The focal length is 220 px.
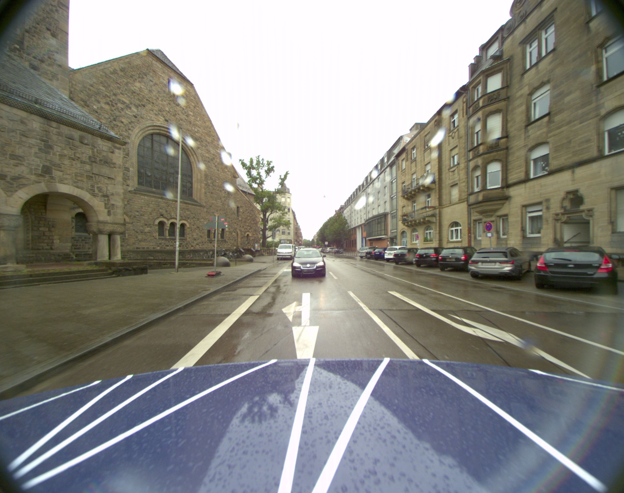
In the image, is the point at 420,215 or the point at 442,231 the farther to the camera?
the point at 420,215

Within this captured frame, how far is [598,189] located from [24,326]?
21262 mm

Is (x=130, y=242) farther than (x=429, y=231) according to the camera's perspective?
No

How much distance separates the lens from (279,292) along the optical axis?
8.05 m

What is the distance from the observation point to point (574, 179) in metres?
11.7

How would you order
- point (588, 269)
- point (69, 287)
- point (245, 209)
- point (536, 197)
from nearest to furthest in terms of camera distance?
1. point (588, 269)
2. point (69, 287)
3. point (536, 197)
4. point (245, 209)

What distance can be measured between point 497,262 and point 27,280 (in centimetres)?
1799

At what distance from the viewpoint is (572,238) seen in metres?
12.7

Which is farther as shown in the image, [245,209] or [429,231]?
[245,209]

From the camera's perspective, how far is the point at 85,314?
5154mm

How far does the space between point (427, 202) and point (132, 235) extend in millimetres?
29509

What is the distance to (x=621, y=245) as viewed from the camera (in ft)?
32.9

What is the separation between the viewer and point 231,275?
11969 mm

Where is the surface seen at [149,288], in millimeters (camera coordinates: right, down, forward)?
(-6176, 1471, 8282)

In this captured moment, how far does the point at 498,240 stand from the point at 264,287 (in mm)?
17622

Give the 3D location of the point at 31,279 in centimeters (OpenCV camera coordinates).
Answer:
(-988, 108, 768)

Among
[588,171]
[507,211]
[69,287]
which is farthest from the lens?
[507,211]

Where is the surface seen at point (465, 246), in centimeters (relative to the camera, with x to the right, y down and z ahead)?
(1386, -20, 1990)

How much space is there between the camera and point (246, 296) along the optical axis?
25.0 feet

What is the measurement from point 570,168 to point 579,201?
2.33 m

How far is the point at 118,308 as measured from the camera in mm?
5659

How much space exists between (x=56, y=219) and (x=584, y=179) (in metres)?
29.0

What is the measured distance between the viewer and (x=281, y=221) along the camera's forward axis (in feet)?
179
